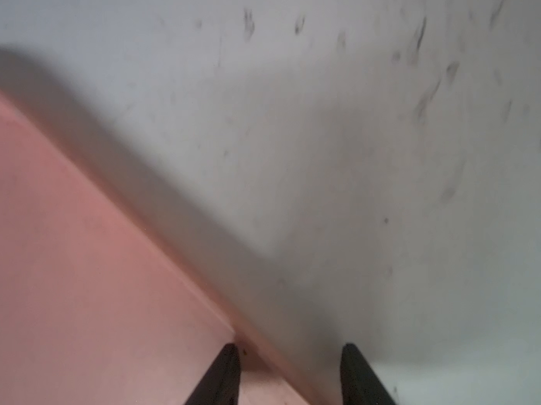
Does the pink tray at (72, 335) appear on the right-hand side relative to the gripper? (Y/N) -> N
